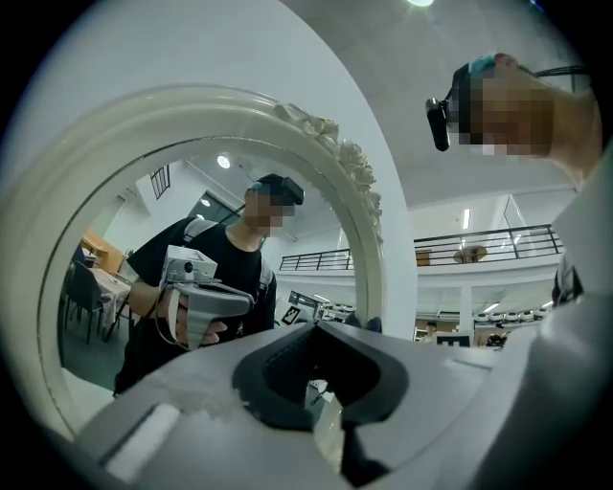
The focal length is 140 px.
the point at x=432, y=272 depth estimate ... 2.88 metres
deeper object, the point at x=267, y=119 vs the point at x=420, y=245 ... the point at x=420, y=245
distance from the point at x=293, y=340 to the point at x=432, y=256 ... 4.42 metres
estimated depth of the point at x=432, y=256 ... 3.11 metres
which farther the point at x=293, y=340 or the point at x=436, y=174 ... the point at x=436, y=174
